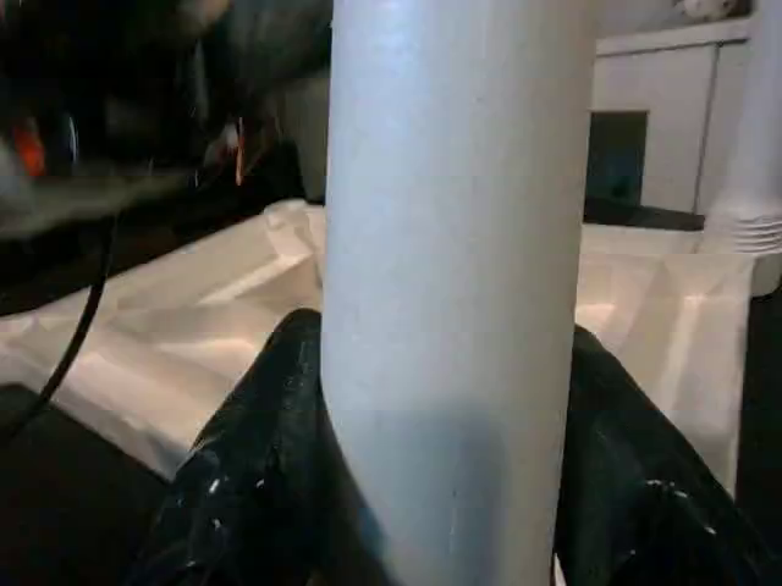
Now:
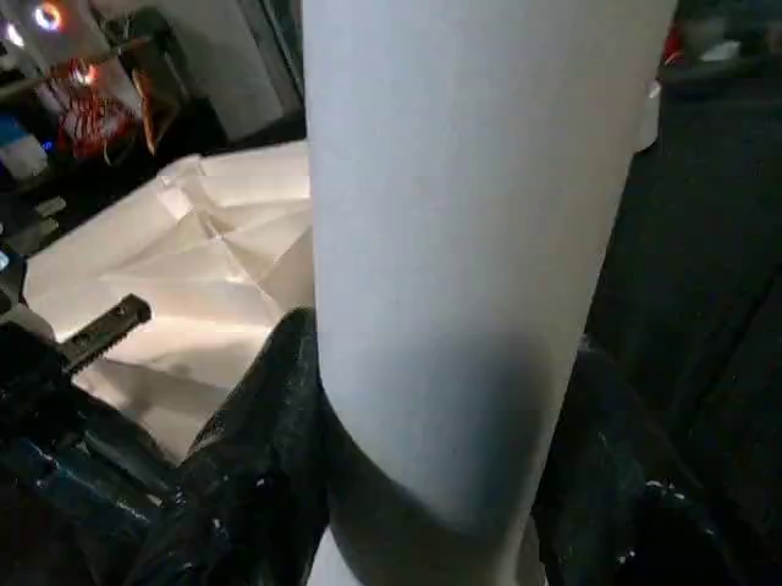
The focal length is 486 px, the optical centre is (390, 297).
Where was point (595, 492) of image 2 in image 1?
on the gripper
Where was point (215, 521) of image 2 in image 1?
on the gripper
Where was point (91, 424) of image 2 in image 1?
hidden
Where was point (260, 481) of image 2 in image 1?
on the gripper
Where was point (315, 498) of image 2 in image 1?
on the gripper
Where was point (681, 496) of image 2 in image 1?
on the gripper
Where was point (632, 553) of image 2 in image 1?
on the gripper
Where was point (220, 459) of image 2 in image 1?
on the gripper
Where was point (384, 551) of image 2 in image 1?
out of view
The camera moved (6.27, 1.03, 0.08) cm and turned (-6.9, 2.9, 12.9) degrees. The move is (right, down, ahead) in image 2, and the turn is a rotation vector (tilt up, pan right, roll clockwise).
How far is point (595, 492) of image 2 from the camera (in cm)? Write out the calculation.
In image 1: it moves with the camera, so can't triangulate
Estimated depth ≈ 6.5 cm
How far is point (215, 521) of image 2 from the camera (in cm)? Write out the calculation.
In image 1: it moves with the camera, so can't triangulate
Estimated depth ≈ 5.2 cm
